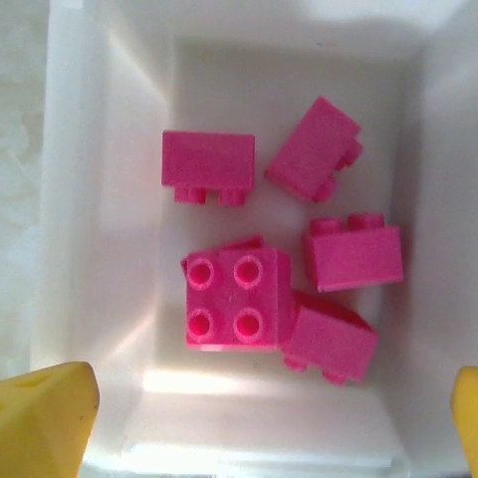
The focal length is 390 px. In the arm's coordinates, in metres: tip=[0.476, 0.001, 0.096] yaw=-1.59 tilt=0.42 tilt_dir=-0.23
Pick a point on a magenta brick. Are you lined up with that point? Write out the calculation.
Magenta brick: pixel (239, 288)
Where the gripper would land: (266, 348)
Gap right in the picture ~ -0.008 m
Gap up in the picture ~ 0.018 m
Picture right, in the arm's axes = (cos(yaw), sin(yaw)) = (cos(-1.59), sin(-1.59)) = (-0.019, -1.000)
Picture up, in the arm's axes = (-sin(yaw), cos(yaw)) = (1.000, -0.019)
Move = gap right * picture right + gap up * picture up = -0.008 * (-0.019, -1.000) + 0.018 * (1.000, -0.019) = (0.018, 0.008) m
Target = tip + move = (0.476, 0.001) + (0.018, 0.008) = (0.494, 0.009) m
Distance to move = sqrt(0.018**2 + 0.008**2) = 0.01970 m
Lined up (within 0.02 m)? 0.01970 < 0.02, so yes
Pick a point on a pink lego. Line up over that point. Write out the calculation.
Pink lego: pixel (201, 161)
Where the gripper would land: (266, 348)
Gap right in the picture ~ -0.021 m
Gap up in the picture ~ 0.060 m
Picture right, in the arm's axes = (cos(yaw), sin(yaw)) = (cos(-1.59), sin(-1.59)) = (-0.019, -1.000)
Picture up, in the arm's axes = (-sin(yaw), cos(yaw)) = (1.000, -0.019)
Move = gap right * picture right + gap up * picture up = -0.021 * (-0.019, -1.000) + 0.060 * (1.000, -0.019) = (0.060, 0.020) m
Target = tip + move = (0.476, 0.001) + (0.060, 0.020) = (0.536, 0.021) m
Distance to move = sqrt(0.060**2 + 0.020**2) = 0.063 m
Lined up before the move (within 0.02 m)? 0.063 >= 0.02, so no
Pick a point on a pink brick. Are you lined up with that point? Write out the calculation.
Pink brick: pixel (321, 146)
Where the gripper would land: (266, 348)
Gap right in the picture ~ 0.020 m
Gap up in the picture ~ 0.065 m
Picture right, in the arm's axes = (cos(yaw), sin(yaw)) = (cos(-1.59), sin(-1.59)) = (-0.019, -1.000)
Picture up, in the arm's axes = (-sin(yaw), cos(yaw)) = (1.000, -0.019)
Move = gap right * picture right + gap up * picture up = 0.020 * (-0.019, -1.000) + 0.065 * (1.000, -0.019) = (0.065, -0.021) m
Target = tip + move = (0.476, 0.001) + (0.065, -0.021) = (0.541, -0.020) m
Distance to move = sqrt(0.065**2 + (-0.021)**2) = 0.068 m
Lined up (within 0.02 m)? 0.068 >= 0.02, so no
